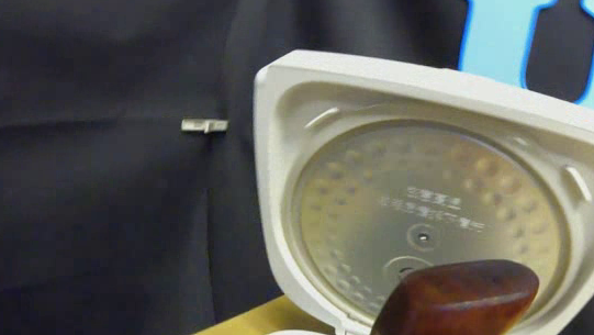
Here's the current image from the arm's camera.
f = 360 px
> Work out how far point (513, 230) is from the camera's viewpoint.
~174 mm
> Is it point (368, 123) or the wooden spoon at (445, 321) that's farther from the camera?
point (368, 123)
> Give the depth of point (348, 224) relative to the camera.
~238 mm
> At what distance from the camera does point (547, 113) appear?
~136 mm
> Depth difference? point (534, 89) vs. point (382, 252).
~213 mm
> Depth estimate for point (198, 230), please.
~917 mm
> Please give distance of point (534, 89) from the wooden spoon at (445, 321).
~533 mm
